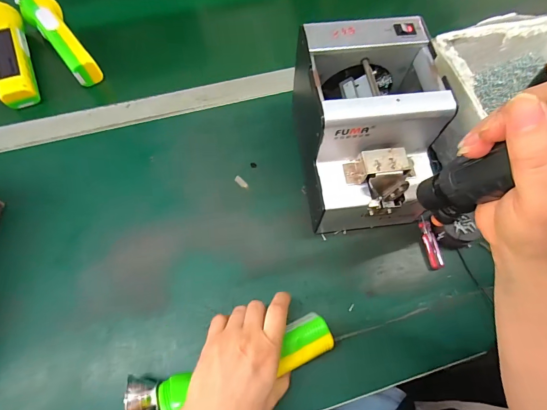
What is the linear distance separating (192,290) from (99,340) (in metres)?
0.10

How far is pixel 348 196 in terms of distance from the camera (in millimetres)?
325

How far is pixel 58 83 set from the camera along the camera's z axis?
520 millimetres

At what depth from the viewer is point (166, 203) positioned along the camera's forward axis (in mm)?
409

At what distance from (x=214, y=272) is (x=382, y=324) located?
199 mm

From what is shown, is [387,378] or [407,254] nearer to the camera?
[387,378]

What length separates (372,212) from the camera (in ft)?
1.09

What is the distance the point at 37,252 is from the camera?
373mm

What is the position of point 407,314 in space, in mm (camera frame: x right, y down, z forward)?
(152, 124, 357)

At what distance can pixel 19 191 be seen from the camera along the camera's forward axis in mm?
397

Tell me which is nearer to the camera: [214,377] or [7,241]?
[214,377]

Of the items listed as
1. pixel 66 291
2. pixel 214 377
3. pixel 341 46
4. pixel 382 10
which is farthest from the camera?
pixel 382 10

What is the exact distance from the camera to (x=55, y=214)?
1.290 ft

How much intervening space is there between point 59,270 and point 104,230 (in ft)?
0.20

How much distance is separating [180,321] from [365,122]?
11.09 inches

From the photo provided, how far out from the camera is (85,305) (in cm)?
35.6

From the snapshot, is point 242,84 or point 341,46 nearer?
point 341,46

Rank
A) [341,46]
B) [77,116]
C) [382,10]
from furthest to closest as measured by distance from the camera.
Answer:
[382,10] → [77,116] → [341,46]

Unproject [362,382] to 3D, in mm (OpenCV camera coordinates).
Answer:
(95, 191, 338)

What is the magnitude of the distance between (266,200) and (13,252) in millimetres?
295

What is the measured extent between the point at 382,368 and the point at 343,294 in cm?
8.6

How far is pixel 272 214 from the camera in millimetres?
399

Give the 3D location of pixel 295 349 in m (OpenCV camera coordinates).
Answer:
(0.021, 0.135, 0.296)
